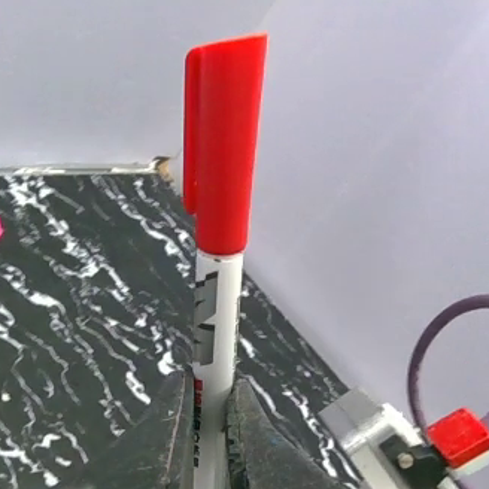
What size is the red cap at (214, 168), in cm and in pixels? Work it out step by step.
True span ≈ 4.0 cm
Edges: (207, 253), (227, 41)
Span in pixels = √((227 - 207)² + (253 - 41)²) = 213 px
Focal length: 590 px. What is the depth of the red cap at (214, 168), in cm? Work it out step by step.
Distance from the camera = focal length × true span / span in pixels = 590 × 4.0 / 213 = 11.1 cm
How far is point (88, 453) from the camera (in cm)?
45.7
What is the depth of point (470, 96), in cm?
64.3
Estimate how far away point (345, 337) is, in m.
0.780
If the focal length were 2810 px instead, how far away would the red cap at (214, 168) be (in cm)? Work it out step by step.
Distance from the camera = focal length × true span / span in pixels = 2810 × 4.0 / 213 = 52.8 cm
